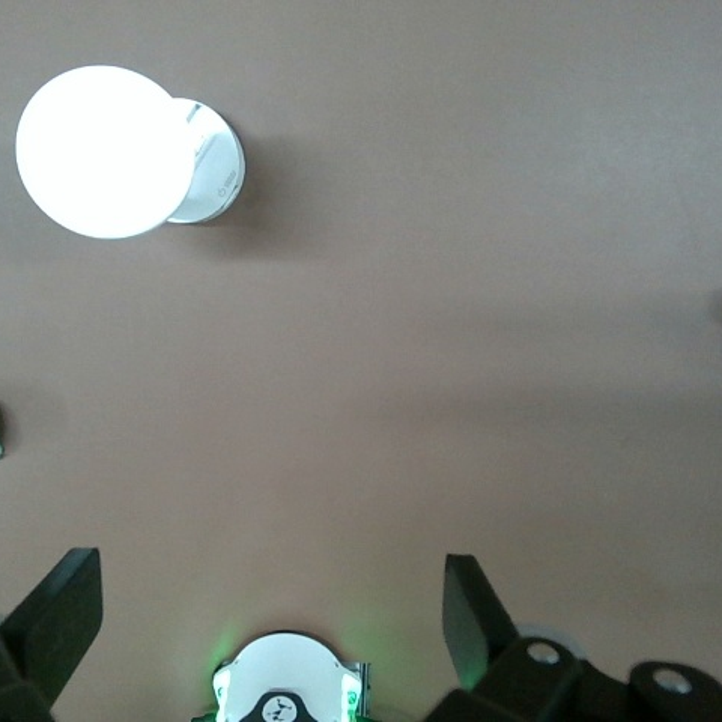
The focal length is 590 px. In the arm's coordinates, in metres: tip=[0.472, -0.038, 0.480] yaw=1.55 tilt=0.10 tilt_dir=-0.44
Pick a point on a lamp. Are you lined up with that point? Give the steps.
Lamp: pixel (119, 158)
Going straight down, the gripper lands at: (318, 345)
Gap right in the image ≈ -0.124 m
Gap up in the image ≈ 0.162 m
Image right, in the arm's axes = (cos(yaw), sin(yaw)) = (cos(1.55), sin(1.55)) = (0.021, 1.000)
Image up, in the arm's axes = (-sin(yaw), cos(yaw)) = (-1.000, 0.021)
Move = gap right × image right + gap up × image up = -0.124 × (0.021, 1.000) + 0.162 × (-1.000, 0.021) = (-0.165, -0.121) m
New position = tip + move = (0.472, -0.038) + (-0.165, -0.121) = (0.307, -0.159) m
Distance to move = √((-0.165)² + (-0.121)²) = 0.205 m
Lined up (within 0.02 m)? 0.205 ≥ 0.02, so no
